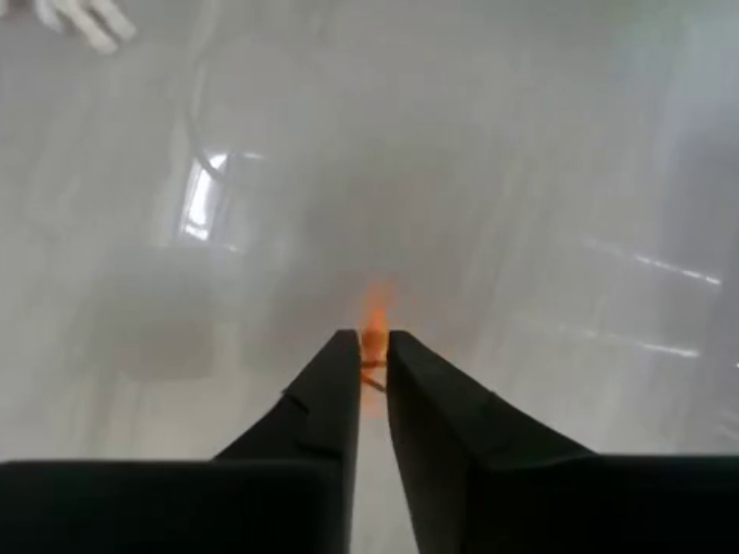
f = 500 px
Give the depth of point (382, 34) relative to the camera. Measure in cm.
12.9 cm

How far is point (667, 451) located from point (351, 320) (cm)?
10.4 cm

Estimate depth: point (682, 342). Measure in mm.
152 mm

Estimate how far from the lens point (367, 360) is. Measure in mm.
139 mm

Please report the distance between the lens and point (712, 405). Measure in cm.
15.6 cm

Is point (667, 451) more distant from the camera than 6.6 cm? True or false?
true

